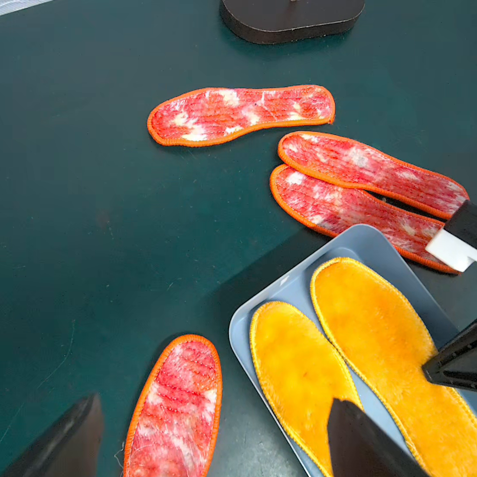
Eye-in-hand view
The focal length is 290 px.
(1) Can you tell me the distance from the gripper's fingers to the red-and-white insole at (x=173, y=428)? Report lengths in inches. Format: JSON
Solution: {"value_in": 7.1}
